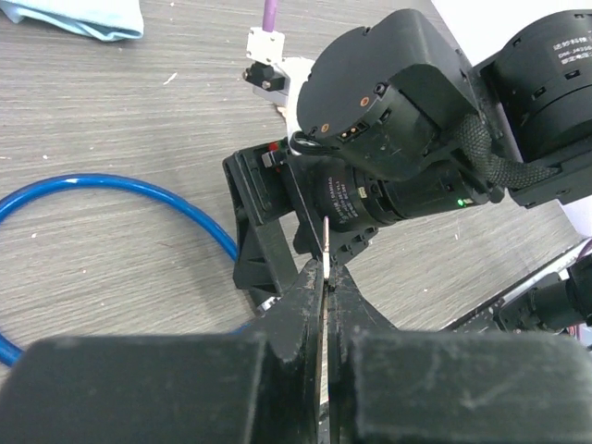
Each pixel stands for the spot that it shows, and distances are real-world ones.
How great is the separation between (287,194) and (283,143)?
0.035m

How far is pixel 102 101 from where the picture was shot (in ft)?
1.315

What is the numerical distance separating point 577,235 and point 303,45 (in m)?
0.620

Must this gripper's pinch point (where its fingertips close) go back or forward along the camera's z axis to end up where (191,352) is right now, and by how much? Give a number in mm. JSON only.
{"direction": "back", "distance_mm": 115}

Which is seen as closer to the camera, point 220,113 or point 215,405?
point 215,405

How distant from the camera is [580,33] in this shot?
0.170m

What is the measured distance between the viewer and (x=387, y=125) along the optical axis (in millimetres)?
166

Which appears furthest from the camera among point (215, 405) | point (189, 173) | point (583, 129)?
point (189, 173)

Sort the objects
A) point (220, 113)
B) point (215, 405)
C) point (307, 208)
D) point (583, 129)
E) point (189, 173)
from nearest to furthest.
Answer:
point (215, 405)
point (583, 129)
point (307, 208)
point (189, 173)
point (220, 113)

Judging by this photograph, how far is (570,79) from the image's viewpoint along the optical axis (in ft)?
0.533

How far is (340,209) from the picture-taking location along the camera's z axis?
0.846 ft

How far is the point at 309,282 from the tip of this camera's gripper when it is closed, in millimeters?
32

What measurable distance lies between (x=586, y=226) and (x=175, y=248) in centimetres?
77.5

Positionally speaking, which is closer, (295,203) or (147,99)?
(295,203)

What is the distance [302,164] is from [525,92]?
5.50 inches

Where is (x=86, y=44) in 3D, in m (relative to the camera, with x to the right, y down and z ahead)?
(-0.211, -0.179, 0.421)

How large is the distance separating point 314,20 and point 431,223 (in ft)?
1.208

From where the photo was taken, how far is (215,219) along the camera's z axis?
397 millimetres

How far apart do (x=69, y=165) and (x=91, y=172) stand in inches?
0.67

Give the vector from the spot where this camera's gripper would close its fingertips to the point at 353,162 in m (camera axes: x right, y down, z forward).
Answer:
(0.018, -0.047, 0.042)

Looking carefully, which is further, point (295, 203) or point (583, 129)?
point (295, 203)

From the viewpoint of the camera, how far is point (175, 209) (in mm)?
384

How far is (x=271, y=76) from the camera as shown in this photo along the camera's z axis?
10.61 inches

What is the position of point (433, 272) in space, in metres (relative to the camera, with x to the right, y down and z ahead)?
(0.178, 0.065, 0.502)

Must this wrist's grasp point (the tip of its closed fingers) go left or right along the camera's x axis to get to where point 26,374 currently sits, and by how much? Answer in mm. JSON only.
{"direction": "left", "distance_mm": 33}

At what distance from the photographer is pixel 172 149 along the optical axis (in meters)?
0.412

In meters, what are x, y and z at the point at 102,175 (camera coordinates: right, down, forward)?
(-0.169, -0.041, 0.364)
